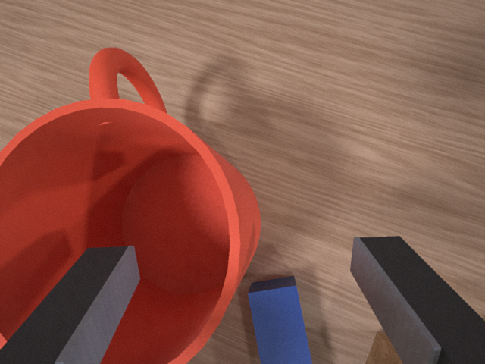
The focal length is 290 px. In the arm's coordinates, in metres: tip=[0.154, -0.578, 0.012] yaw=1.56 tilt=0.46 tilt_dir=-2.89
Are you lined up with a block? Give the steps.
Block: pixel (279, 321)
Spot straight below the gripper: (259, 234)
Offset right in the picture ≈ 0.009 m
Offset up in the picture ≈ -0.042 m
Picture right, in the arm's axes = (cos(yaw), sin(yaw)) = (cos(1.56), sin(1.56)) = (0.011, 1.000)
Picture up, in the arm's axes = (-sin(yaw), cos(yaw)) = (-1.000, 0.011)
Move = offset right × picture right + offset up × picture up = 0.009 × (0.011, 1.000) + (-0.042) × (-1.000, 0.011) = (0.042, 0.009) m
New position = tip + move = (0.154, -0.578) + (0.042, 0.009) = (0.196, -0.569) m
Length of the move = √(0.042² + 0.009²) = 0.043 m
Lined up (within 0.02 m)? 0.043 ≥ 0.02, so no
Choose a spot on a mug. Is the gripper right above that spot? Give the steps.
Mug: pixel (125, 201)
Spot straight below the gripper: (259, 234)
Offset right in the picture ≈ -0.082 m
Offset up in the picture ≈ 0.023 m
Picture right, in the arm's axes = (cos(yaw), sin(yaw)) = (cos(1.56), sin(1.56)) = (0.011, 1.000)
Picture up, in the arm's axes = (-sin(yaw), cos(yaw)) = (-1.000, 0.011)
Move = offset right × picture right + offset up × picture up = -0.082 × (0.011, 1.000) + 0.023 × (-1.000, 0.011) = (-0.024, -0.082) m
New position = tip + move = (0.154, -0.578) + (-0.024, -0.082) = (0.130, -0.660) m
Length of the move = √((-0.024)² + (-0.082)²) = 0.085 m
Lined up (within 0.02 m)? 0.085 ≥ 0.02, so no
